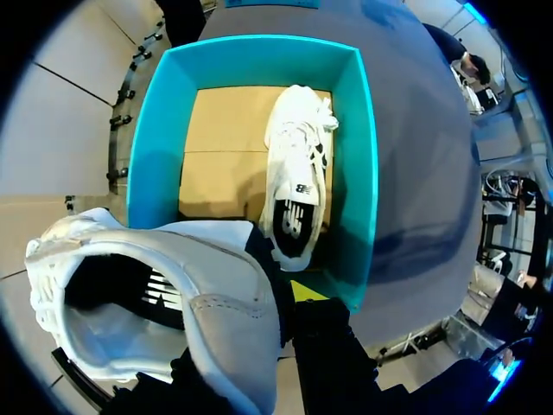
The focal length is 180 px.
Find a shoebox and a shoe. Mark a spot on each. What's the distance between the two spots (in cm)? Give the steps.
Shoebox: pixel (199, 164), depth ≈ 30.8 cm
Shoe: pixel (302, 123), depth ≈ 22.9 cm
Gap in the image plane ≈ 18.1 cm
Depth gap = 30.8 − 22.9 = 7.9 cm
Distance = √(gap in the image plane² + depth gap²) = √(18.1² + 7.9²) = 19.7 cm
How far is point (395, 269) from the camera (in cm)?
33.1
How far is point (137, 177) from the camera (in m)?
0.186
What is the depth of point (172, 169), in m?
0.274
